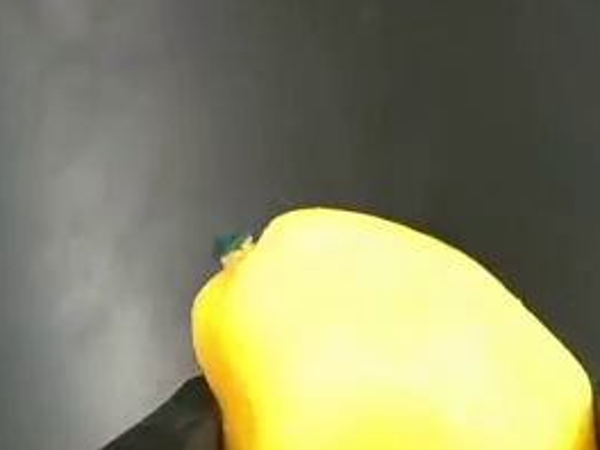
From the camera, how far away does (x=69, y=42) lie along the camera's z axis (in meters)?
0.256

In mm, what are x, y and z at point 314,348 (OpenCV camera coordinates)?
(2, 15, 90)

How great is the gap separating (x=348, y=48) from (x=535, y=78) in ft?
0.211

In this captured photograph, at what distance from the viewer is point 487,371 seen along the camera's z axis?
0.292 feet

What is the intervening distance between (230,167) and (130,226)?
1.50 inches

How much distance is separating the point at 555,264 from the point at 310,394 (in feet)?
0.593

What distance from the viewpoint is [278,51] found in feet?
0.838

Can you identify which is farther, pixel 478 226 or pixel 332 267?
pixel 478 226

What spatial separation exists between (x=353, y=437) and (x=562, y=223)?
184mm

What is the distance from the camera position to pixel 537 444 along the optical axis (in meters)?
0.086

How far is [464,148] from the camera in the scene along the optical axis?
25.1cm

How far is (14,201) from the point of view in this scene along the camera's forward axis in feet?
0.822

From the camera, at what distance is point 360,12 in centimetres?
25.6

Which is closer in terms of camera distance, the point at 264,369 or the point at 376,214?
the point at 264,369

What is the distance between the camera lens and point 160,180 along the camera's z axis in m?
0.251

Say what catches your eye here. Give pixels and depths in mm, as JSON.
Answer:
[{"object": "yellow lemon", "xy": [398, 423], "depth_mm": 86}]

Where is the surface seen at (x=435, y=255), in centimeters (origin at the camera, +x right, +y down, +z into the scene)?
(1.9, 0.4, 10.1)

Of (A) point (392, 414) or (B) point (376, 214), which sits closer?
(A) point (392, 414)
